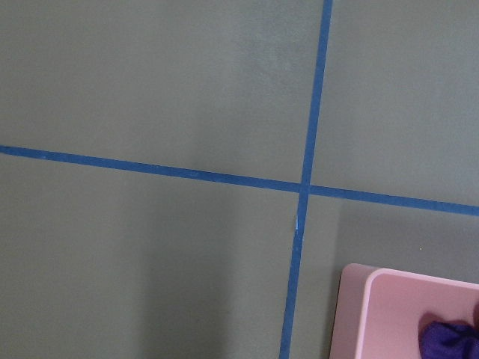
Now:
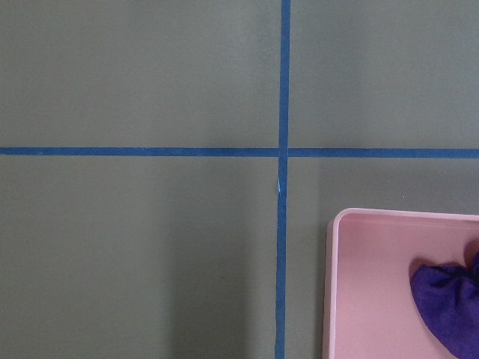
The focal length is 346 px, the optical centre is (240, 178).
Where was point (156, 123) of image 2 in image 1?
[175, 141]
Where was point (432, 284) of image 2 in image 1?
[442, 343]
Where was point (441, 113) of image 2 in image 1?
[466, 169]
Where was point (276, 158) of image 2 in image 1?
[297, 194]
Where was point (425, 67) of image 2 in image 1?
[455, 121]
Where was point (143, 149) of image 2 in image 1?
[157, 167]
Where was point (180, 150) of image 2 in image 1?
[197, 173]
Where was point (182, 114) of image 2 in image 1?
[204, 136]
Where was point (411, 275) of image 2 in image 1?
[420, 330]
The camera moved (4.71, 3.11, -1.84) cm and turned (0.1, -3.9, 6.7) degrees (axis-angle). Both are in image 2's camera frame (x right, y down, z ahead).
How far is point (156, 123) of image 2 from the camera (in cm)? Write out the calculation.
Match in image 1: (175, 141)
Lens distortion: small
Without the rotation = (175, 141) rotated by (-0.1, 3.9, -6.7) degrees = (195, 148)
Shift in x = 195 - 156 = 39 px
Pixels from centre = 195 - 240 = -45 px
Depth = (focal length · move right - pixels from centre · move ahead) / shift = (346 · 4.71 - (-45) · (-1.84)) / 39 = (1629.66 - 82.8) / 39 = 1546.86 / 39 = 39.7 cm
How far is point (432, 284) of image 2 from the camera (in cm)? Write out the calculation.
Match in image 1: (442, 343)
Lens distortion: small
Without the rotation = (442, 343) rotated by (-0.1, 3.9, -6.7) degrees = (494, 324)
Shift in x = 494 - 432 = 62 px
Pixels from centre = 494 - 240 = 254 px
Depth = (focal length · move right - pixels from centre · move ahead) / shift = (346 · 4.71 - 254 · (-1.84)) / 62 = (1629.66 - (-467.36)) / 62 = 2097.02 / 62 = 33.8 cm
